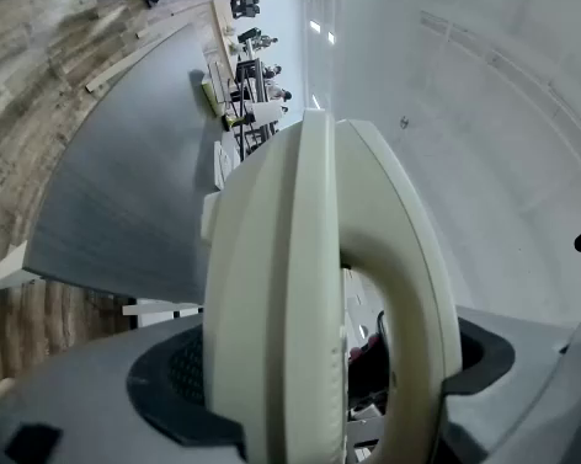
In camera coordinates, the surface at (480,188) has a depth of 175 cm.
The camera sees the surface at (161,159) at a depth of 48 cm.
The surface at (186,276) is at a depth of 52 cm.
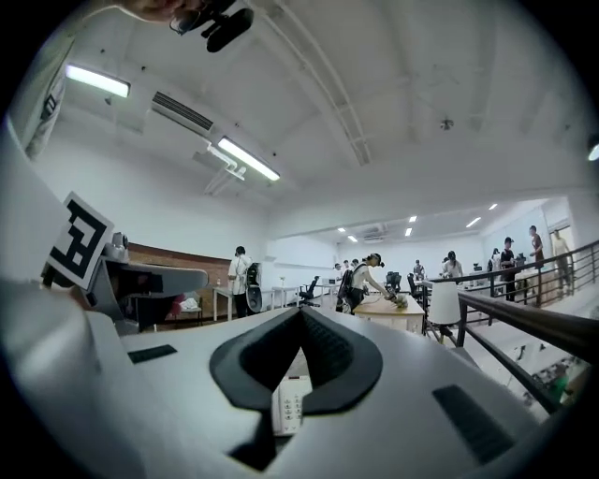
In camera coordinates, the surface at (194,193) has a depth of 261 cm.
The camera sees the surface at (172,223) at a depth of 225 cm.
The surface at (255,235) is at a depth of 387 cm.
